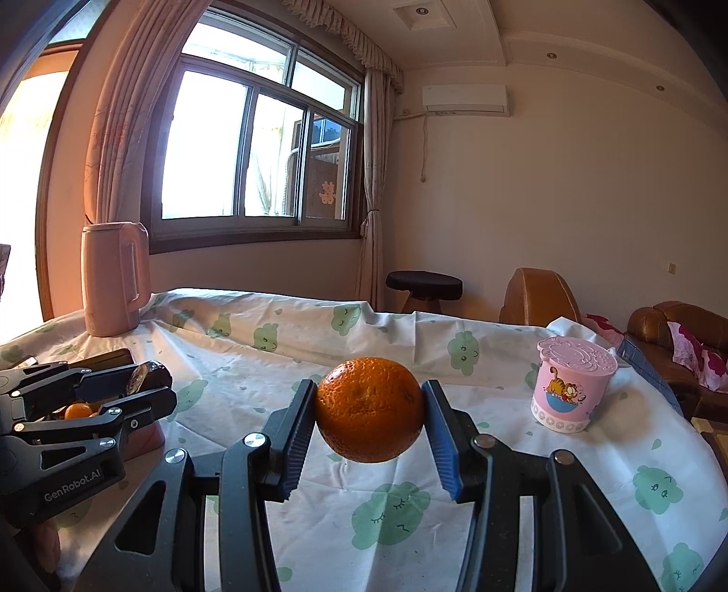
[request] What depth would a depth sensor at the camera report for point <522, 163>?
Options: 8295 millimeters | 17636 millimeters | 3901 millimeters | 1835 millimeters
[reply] 1835 millimeters
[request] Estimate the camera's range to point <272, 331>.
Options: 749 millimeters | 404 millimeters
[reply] 404 millimeters
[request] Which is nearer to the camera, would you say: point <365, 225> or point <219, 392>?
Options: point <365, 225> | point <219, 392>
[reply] point <219, 392>
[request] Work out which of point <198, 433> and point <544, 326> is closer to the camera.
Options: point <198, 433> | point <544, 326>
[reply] point <198, 433>
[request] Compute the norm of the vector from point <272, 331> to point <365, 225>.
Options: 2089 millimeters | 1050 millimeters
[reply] 2089 millimeters
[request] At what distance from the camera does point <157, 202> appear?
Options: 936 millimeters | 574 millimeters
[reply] 936 millimeters
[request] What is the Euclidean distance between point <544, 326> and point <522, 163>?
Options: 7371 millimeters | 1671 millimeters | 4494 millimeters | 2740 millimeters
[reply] 1671 millimeters
